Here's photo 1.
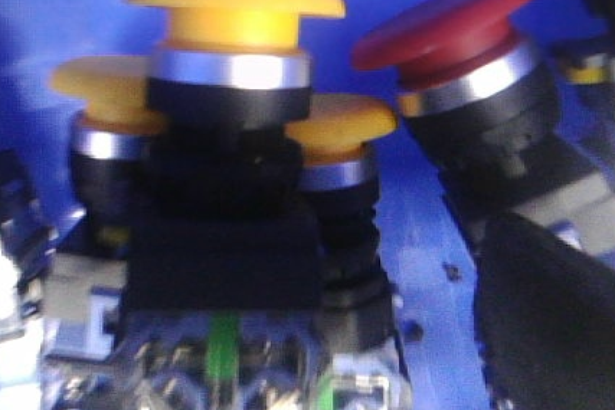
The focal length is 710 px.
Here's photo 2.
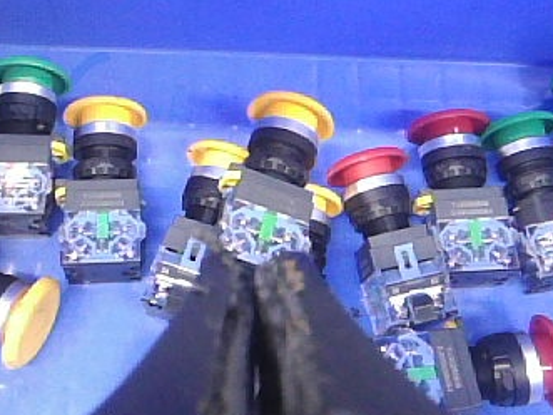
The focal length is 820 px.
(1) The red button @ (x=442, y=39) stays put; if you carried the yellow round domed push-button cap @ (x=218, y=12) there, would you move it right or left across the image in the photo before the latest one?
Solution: Right
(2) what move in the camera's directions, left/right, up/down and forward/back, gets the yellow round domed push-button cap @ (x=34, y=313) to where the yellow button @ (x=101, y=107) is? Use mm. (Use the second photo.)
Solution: Right by 18 mm; up by 82 mm; forward by 43 mm
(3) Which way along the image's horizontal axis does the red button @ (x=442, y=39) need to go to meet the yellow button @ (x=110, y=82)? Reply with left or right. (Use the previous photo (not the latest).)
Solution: Left
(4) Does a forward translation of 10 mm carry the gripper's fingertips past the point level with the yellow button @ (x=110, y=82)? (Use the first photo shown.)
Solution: No
